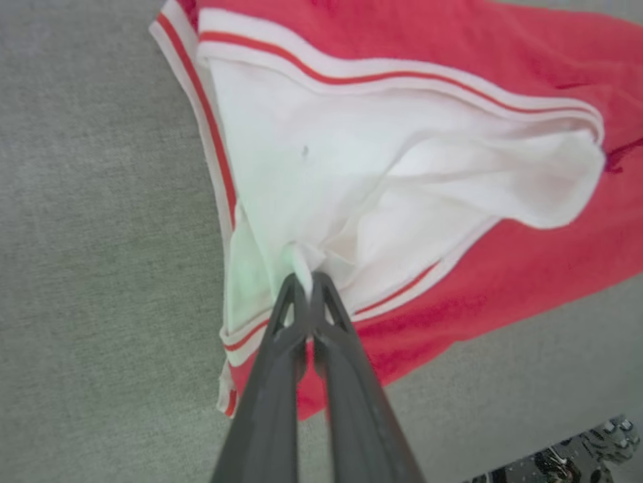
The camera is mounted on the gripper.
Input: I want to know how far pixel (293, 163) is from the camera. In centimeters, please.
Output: around 12.8 cm
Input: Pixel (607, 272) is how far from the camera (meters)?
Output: around 0.191 m
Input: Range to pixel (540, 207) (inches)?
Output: around 6.4 in
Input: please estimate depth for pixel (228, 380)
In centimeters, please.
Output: around 14.6 cm
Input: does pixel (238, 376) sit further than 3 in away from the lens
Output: yes
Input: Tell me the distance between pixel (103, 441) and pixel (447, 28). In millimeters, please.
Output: around 241 mm
